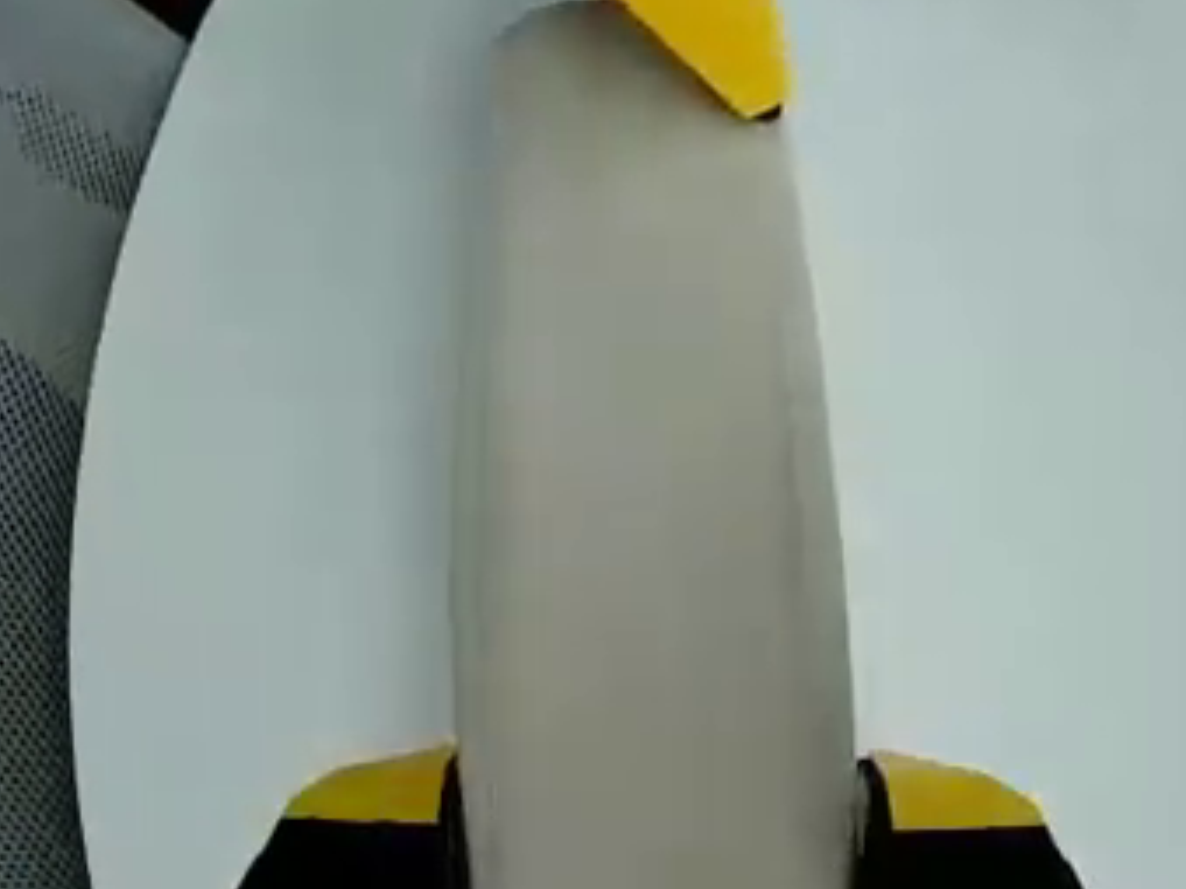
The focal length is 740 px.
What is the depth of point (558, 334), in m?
0.116
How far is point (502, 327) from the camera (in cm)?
11.7
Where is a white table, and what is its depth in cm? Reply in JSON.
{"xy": [1135, 316], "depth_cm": 16.1}
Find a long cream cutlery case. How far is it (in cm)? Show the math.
Pixel: (645, 631)
Endpoints: (456, 633), (844, 618)
Size in pixels = sqrt((844 - 456)**2 + (633 - 618)**2) = 388 px
Actual size ~ 5.7 cm
Distance from the camera = focal length * actual size / size in pixels = 740 * 5.7 / 388 = 10.9 cm
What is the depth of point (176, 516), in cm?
16.5
